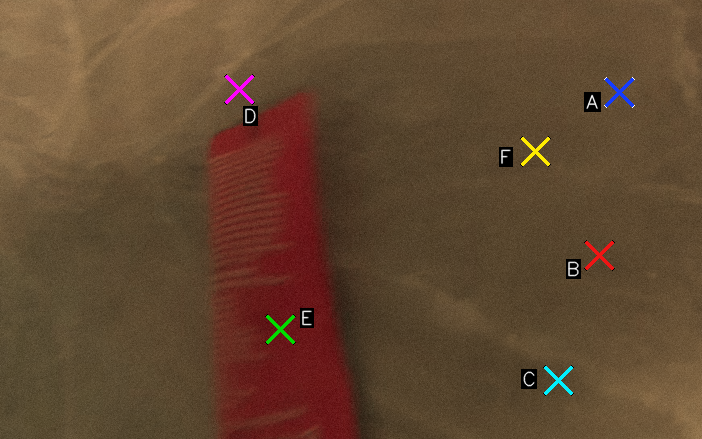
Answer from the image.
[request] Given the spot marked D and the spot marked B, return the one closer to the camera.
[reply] the spot marked B
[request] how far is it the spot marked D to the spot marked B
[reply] 118 millimetres
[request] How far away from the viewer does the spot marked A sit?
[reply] 125 millimetres
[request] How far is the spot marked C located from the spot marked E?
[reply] 73 millimetres
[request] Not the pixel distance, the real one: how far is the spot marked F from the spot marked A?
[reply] 24 millimetres
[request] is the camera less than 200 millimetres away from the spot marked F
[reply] yes
